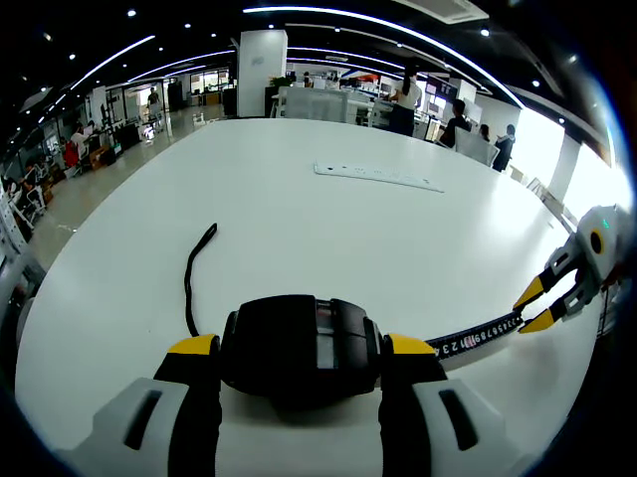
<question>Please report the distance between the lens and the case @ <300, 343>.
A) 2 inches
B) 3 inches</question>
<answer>B</answer>
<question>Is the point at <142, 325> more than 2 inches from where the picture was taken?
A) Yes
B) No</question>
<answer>A</answer>
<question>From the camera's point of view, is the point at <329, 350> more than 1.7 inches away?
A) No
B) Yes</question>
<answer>B</answer>
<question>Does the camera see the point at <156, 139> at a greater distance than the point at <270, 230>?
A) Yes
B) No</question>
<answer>A</answer>
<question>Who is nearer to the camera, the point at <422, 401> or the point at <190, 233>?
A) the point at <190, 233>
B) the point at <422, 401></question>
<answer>B</answer>
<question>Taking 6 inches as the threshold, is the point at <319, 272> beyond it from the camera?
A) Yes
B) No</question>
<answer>A</answer>
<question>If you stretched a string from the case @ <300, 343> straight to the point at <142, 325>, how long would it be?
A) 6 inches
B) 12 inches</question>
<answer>A</answer>
